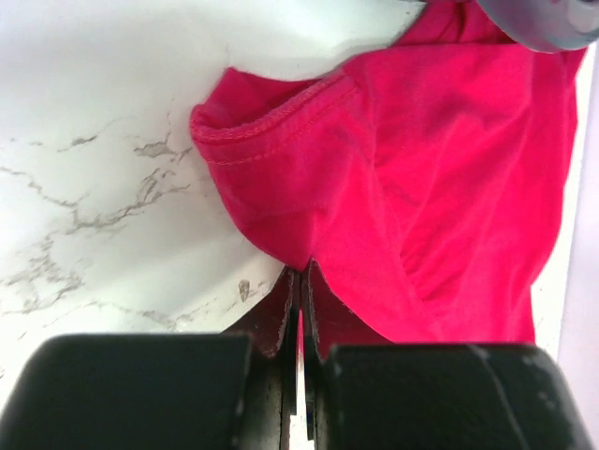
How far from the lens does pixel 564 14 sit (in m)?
0.111

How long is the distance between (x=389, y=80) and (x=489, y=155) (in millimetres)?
104

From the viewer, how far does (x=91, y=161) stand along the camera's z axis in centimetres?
11.5

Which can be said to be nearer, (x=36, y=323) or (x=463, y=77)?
(x=36, y=323)

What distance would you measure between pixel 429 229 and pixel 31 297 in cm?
20.2

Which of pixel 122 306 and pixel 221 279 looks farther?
pixel 221 279

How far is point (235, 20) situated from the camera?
13.2 cm

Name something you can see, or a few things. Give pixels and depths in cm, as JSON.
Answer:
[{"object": "magenta hem", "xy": [412, 187], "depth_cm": 20.6}]

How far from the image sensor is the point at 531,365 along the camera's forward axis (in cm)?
3.2

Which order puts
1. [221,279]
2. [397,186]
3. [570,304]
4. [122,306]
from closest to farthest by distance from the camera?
1. [122,306]
2. [221,279]
3. [397,186]
4. [570,304]

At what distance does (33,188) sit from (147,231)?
3.6cm

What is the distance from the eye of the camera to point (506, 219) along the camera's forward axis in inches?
11.81

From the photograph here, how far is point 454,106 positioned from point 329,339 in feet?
0.591

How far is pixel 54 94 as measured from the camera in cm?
10.5

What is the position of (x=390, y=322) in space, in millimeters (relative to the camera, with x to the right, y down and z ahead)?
(52, 58, 223)

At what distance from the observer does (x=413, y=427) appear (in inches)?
1.15

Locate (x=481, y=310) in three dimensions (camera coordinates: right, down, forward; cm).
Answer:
(14.9, 7.1, 30.7)

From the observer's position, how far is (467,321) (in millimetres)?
295
